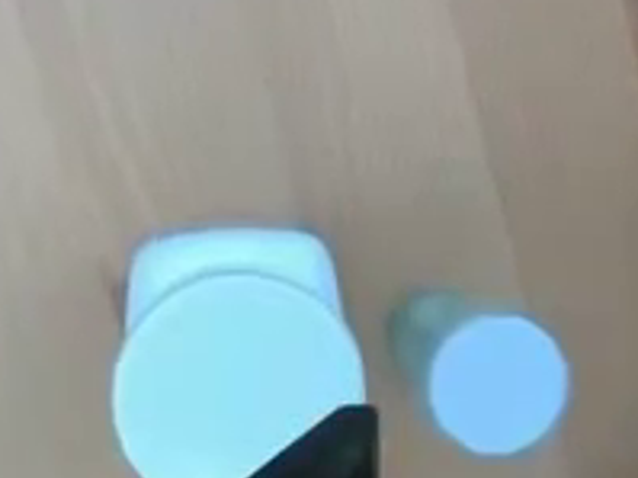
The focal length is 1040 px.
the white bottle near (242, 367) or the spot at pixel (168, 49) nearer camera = white bottle near (242, 367)
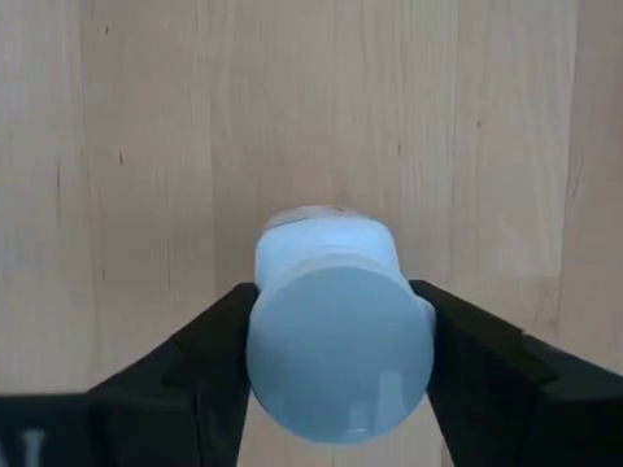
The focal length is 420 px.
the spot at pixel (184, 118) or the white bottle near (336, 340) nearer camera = white bottle near (336, 340)
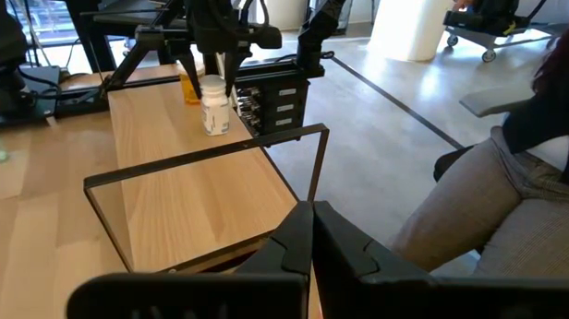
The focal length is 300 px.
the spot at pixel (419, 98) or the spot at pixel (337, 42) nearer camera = spot at pixel (419, 98)
